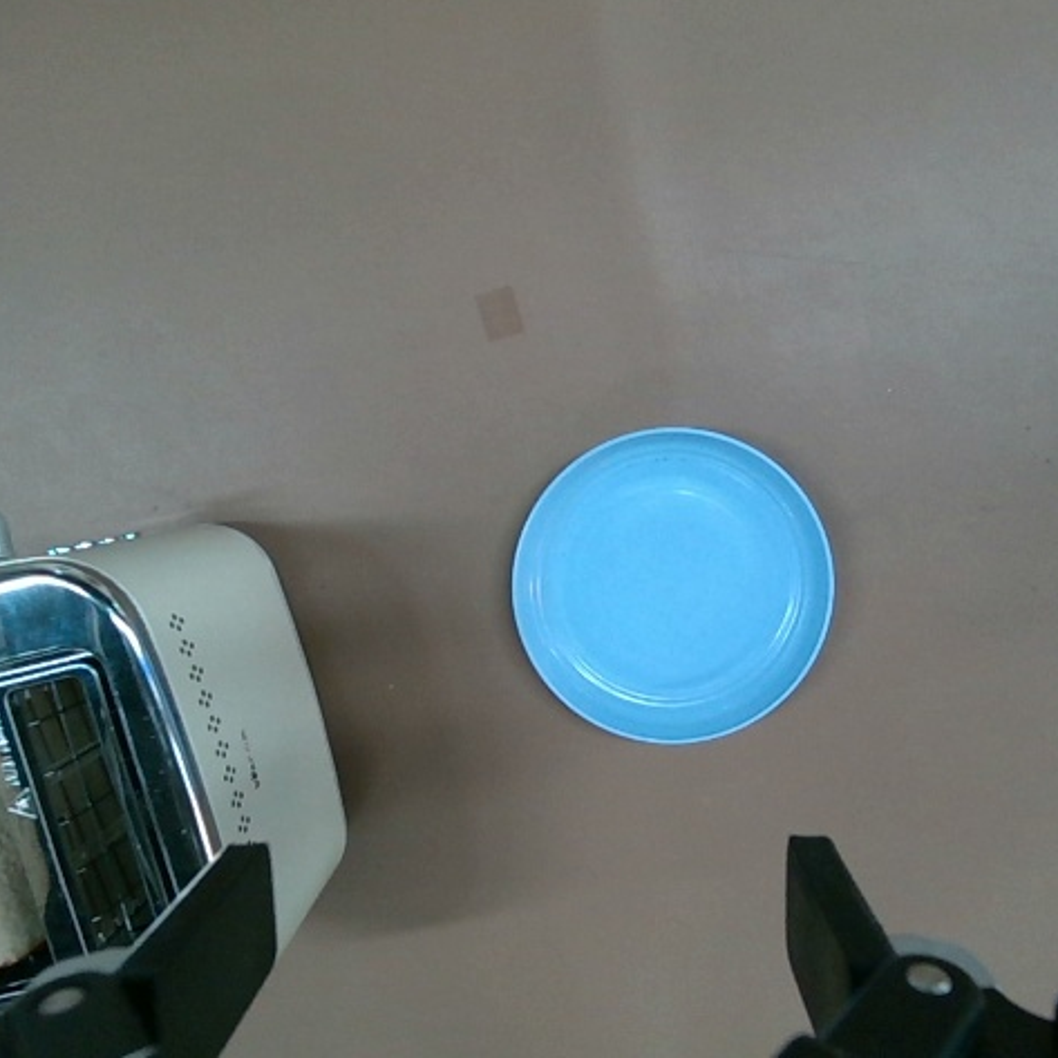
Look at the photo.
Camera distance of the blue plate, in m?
0.547
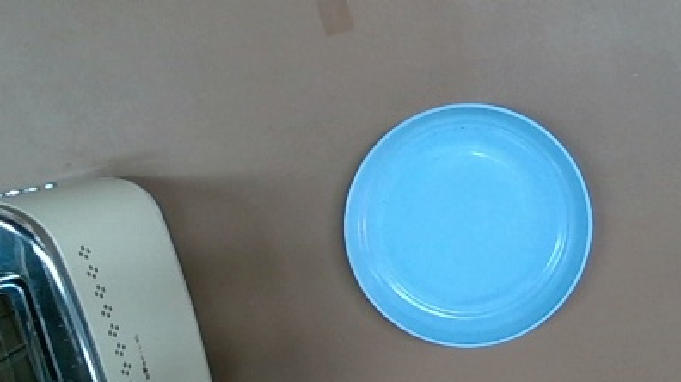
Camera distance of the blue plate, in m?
0.548
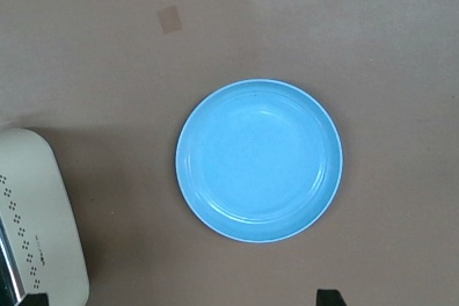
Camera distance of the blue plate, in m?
0.550
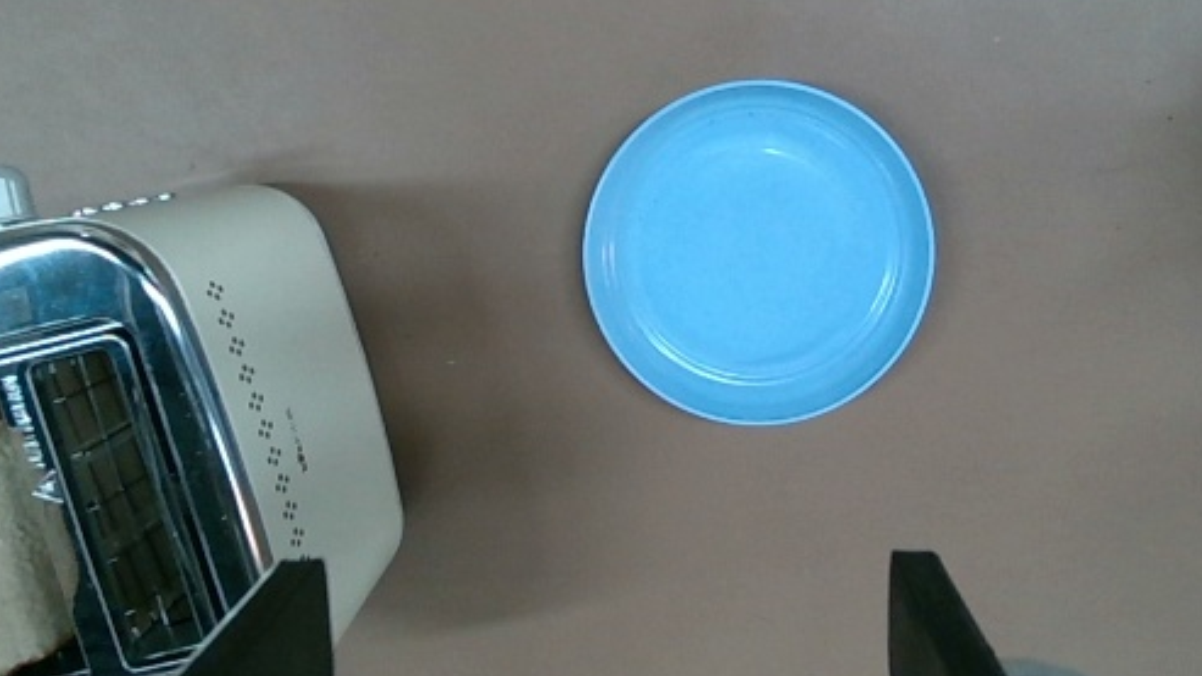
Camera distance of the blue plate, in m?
0.548
